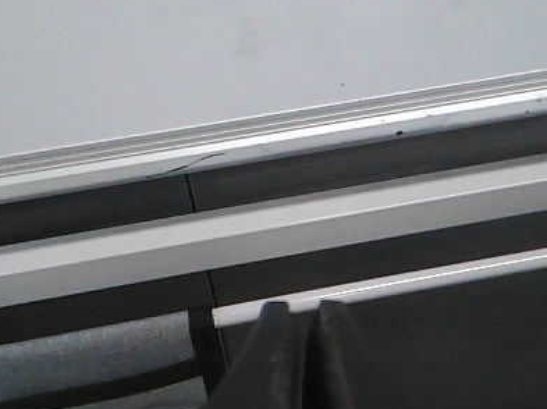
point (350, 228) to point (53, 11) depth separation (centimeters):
7.2
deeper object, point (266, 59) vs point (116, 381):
point (116, 381)
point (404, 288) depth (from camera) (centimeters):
34.7
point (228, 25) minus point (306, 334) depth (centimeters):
14.3
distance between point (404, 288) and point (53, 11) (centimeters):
21.0
